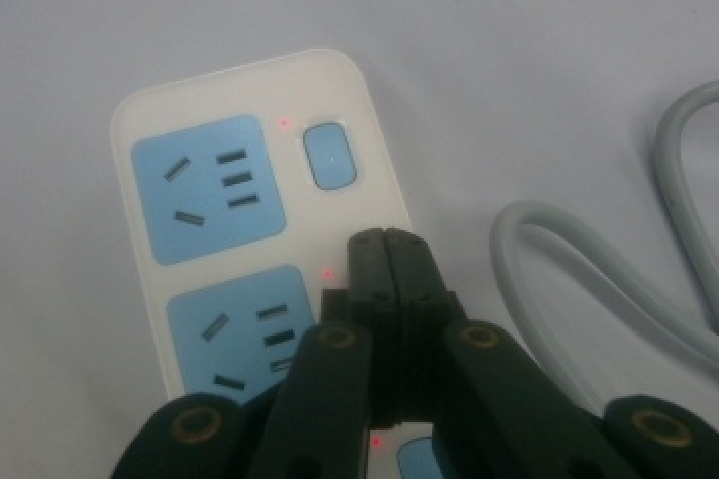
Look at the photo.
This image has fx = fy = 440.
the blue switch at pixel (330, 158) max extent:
1.8 cm
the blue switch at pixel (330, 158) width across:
1.1 cm
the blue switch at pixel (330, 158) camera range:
11.7 cm
